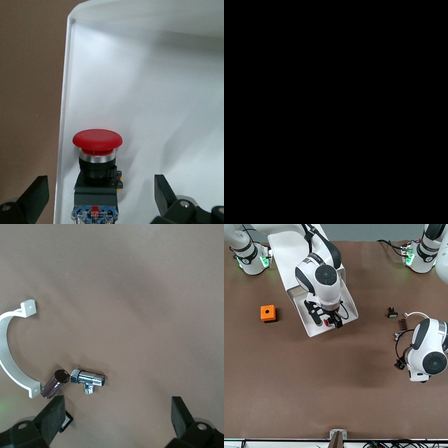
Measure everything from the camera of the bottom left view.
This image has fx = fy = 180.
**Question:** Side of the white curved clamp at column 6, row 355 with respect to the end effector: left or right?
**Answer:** Left

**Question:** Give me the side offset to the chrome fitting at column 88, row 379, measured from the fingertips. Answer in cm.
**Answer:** 6.0 cm to the left

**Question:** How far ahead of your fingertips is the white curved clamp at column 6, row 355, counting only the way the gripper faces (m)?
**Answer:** 0.208 m

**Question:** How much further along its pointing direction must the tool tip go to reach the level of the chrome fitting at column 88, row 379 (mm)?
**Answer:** 144 mm

